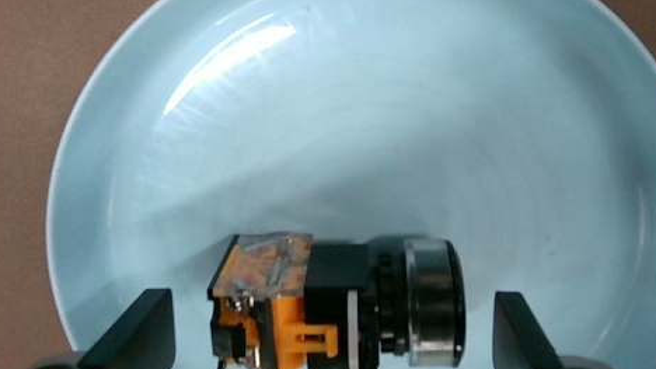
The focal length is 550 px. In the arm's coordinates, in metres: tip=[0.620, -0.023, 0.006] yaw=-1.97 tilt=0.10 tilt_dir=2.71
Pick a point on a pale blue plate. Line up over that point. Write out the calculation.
Pale blue plate: pixel (358, 82)
Where the gripper would land: (333, 321)
Error right in the image ≈ 0.010 m
Error up in the image ≈ 0.072 m
Image right, in the arm's axes = (cos(yaw), sin(yaw)) = (cos(-1.97), sin(-1.97)) = (-0.389, -0.921)
Image up, in the arm's axes = (-sin(yaw), cos(yaw)) = (0.921, -0.389)
Move = error right × image right + error up × image up = 0.010 × (-0.389, -0.921) + 0.072 × (0.921, -0.389) = (0.062, -0.037) m
Target = tip + move = (0.620, -0.023) + (0.062, -0.037) = (0.682, -0.060) m
Length of the move = √(0.062² + (-0.037)²) = 0.072 m
Lined up to begin with (within 0.02 m)? 0.072 ≥ 0.02, so no
